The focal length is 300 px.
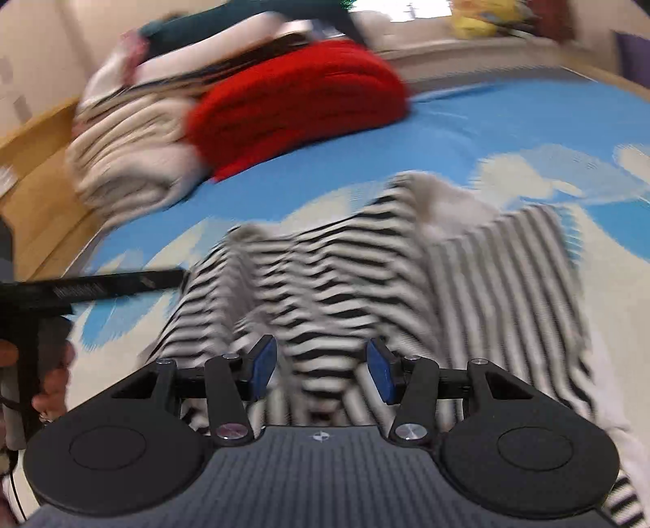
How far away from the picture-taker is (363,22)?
2.933 feet

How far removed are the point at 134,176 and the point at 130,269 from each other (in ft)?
1.218

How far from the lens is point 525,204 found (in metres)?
0.310

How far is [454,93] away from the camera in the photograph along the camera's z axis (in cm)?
72.1

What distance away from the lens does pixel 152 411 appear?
2.28 inches

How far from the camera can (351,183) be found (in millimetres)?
504

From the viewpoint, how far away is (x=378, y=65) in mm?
611

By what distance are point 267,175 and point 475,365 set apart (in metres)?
0.675

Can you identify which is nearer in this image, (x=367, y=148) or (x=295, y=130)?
(x=367, y=148)

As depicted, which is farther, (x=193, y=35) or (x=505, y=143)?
(x=193, y=35)

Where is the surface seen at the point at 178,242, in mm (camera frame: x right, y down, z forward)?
(-299, -60, 589)

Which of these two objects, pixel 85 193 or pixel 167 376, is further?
pixel 85 193

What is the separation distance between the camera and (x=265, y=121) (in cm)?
69.2

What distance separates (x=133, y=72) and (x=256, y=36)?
1.521 feet

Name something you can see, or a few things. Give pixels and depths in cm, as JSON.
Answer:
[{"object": "folded red knit", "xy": [301, 102], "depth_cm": 64.7}]

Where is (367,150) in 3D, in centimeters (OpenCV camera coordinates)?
(9.4, -24.7, 59.2)

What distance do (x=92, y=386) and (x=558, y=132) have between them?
36.00 inches

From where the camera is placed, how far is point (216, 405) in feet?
0.219
